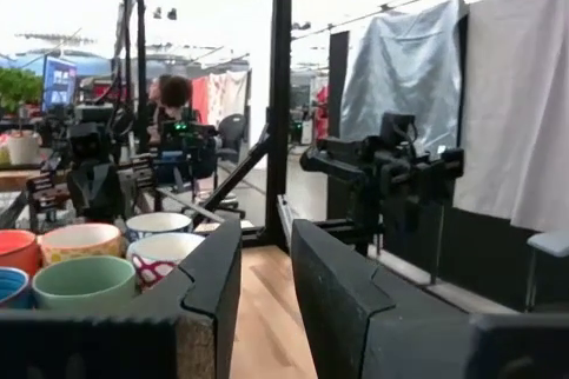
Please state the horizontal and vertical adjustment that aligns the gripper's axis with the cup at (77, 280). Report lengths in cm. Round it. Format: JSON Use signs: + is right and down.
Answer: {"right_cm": -16, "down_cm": 16}
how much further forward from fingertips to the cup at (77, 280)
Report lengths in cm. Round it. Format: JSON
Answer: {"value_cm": 20}
